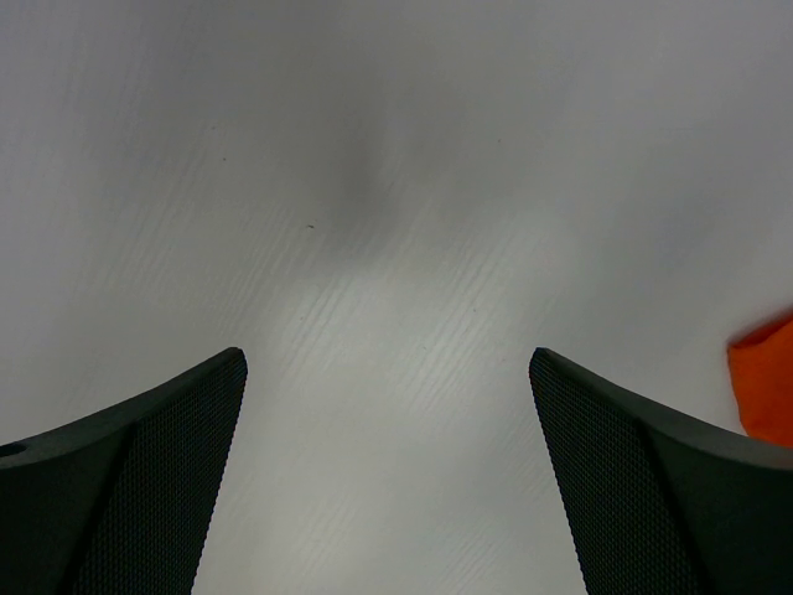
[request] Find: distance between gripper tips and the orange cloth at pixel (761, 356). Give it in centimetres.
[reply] 21.9 centimetres
